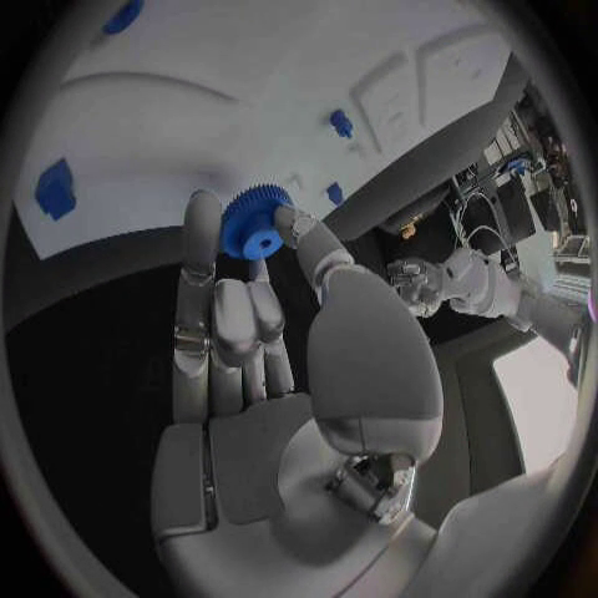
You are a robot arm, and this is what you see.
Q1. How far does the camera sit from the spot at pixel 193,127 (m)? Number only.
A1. 0.066

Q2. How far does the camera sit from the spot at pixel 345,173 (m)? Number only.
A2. 0.192

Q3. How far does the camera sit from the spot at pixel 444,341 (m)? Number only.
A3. 2.274

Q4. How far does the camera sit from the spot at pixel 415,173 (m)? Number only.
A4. 0.280

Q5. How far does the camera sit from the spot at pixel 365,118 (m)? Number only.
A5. 0.112

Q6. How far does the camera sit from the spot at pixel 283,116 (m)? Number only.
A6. 0.089

